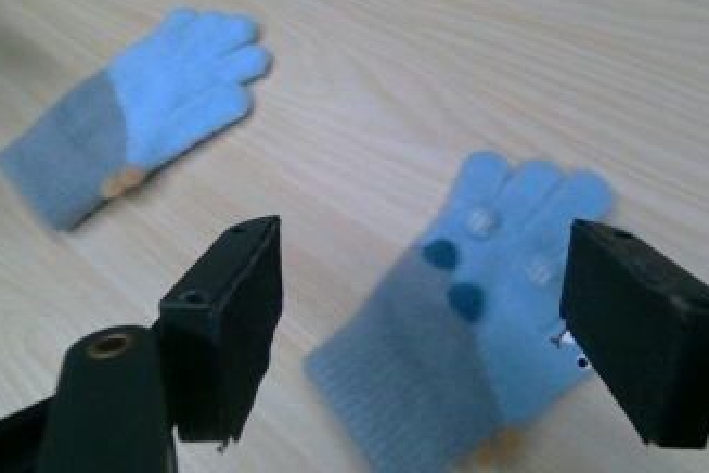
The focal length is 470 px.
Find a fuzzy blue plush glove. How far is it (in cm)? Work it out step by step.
Position in the image: (165, 96)
Endpoints: (29, 201), (254, 28)
Size in pixels = √((254 − 29)² + (201 − 28)²) = 284 px
Actual size ≈ 13.4 cm
Depth = focal length × actual size / size in pixels = 470 × 13.4 / 284 = 22.2 cm
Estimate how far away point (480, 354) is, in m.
0.16
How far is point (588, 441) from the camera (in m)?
0.15
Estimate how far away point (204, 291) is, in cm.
6.9
